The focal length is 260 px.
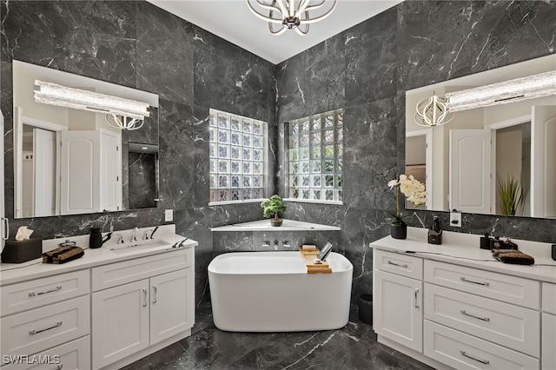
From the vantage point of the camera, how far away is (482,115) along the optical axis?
218cm

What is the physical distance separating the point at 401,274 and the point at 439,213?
75 centimetres

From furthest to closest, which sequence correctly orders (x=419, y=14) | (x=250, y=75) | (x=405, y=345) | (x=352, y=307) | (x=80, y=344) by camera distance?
(x=250, y=75) > (x=352, y=307) > (x=419, y=14) > (x=405, y=345) > (x=80, y=344)

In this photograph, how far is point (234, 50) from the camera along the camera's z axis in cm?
338

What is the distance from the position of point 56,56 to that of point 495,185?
3.74 m

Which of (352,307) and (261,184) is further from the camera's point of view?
(261,184)

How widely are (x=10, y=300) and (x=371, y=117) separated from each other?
128 inches

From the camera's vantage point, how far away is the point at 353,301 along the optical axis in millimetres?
3002

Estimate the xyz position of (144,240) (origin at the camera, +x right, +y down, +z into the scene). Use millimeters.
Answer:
(-1278, 529, 2475)

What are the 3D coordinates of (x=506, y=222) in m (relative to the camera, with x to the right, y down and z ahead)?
(1.83, 0.30, 2.08)

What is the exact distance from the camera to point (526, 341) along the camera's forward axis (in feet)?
5.20

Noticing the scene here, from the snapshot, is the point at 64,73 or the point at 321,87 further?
the point at 321,87

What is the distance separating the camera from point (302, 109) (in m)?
3.58

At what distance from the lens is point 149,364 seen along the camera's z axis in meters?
2.04

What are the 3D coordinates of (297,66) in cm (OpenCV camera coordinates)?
(28, -167, 363)

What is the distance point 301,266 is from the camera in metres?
3.01

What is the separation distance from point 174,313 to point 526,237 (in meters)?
2.91

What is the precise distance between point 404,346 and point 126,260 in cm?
233

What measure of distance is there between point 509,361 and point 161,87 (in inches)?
141

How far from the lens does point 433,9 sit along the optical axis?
7.98 feet

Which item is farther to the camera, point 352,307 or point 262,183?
point 262,183

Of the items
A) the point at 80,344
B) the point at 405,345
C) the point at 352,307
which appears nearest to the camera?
the point at 80,344

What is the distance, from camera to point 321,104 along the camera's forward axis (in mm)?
3359
